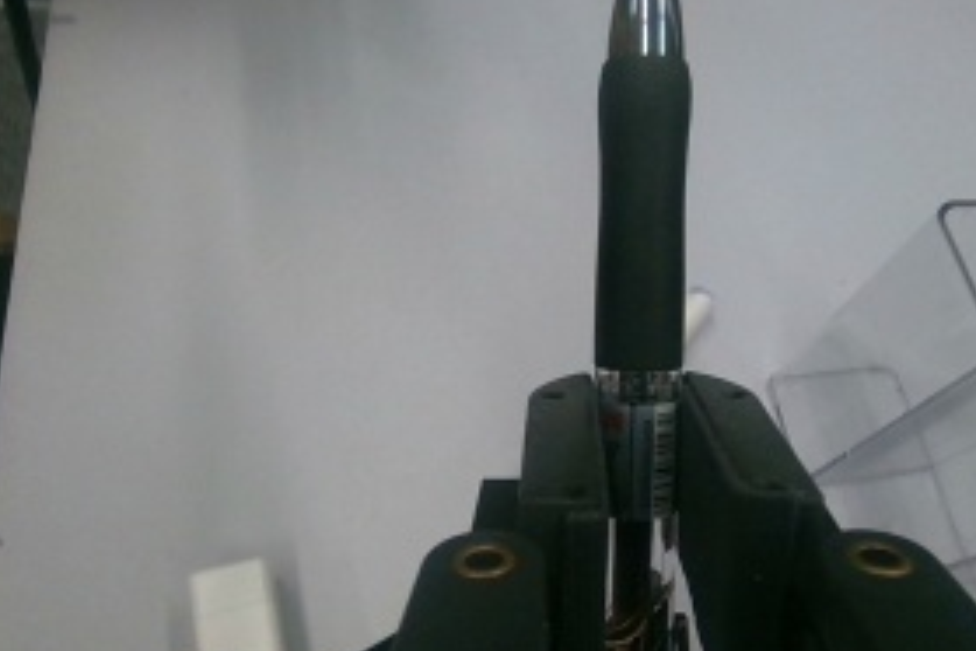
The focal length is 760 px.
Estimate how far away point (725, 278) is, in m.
0.30
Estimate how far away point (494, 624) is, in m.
0.06
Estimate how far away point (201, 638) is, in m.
0.19
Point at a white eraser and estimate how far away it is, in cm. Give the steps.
Location: (239, 635)
Edge pixels: (194, 621), (277, 612)
Span in pixels = √((277 − 194)² + (621 − 612)²) = 83 px
True span ≈ 2.0 cm
Depth = focal length × true span / span in pixels = 760 × 2.0 / 83 = 18.3 cm
